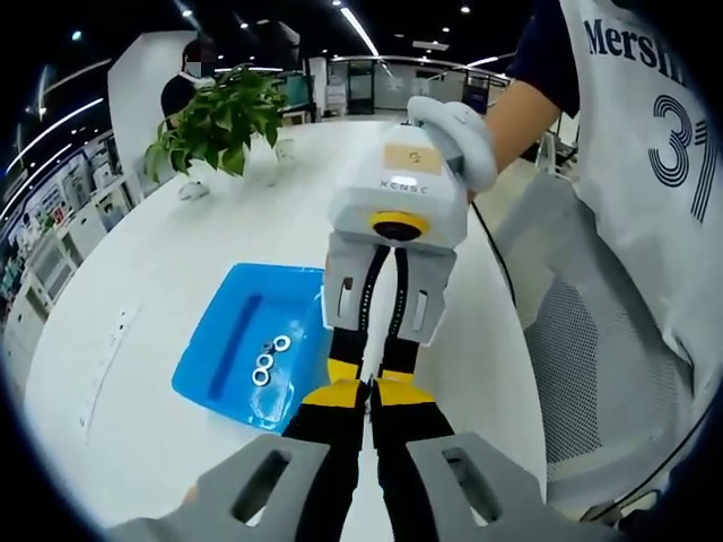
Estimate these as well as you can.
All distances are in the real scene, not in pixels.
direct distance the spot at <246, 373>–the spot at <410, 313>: 0.180 meters
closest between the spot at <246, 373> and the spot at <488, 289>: the spot at <246, 373>
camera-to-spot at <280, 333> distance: 0.246 meters
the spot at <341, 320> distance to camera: 0.153 meters
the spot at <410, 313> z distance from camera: 0.149 meters
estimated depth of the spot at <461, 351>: 0.232 meters
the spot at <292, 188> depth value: 0.539 meters
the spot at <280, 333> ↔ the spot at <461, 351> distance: 0.198 meters
